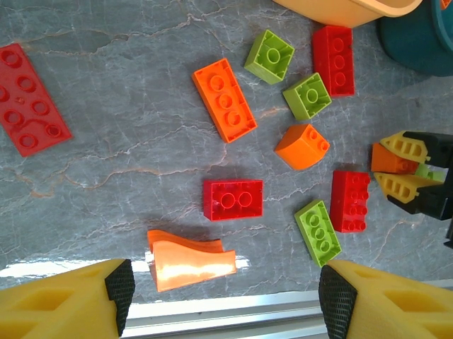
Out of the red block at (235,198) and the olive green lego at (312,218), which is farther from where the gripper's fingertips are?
the olive green lego
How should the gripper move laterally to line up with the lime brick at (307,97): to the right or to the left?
right
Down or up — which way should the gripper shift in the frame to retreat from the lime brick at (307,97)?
down
